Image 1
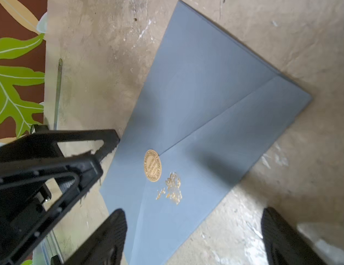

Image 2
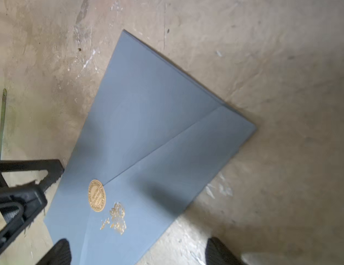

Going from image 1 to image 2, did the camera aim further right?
yes
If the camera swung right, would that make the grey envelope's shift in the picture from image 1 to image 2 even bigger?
yes
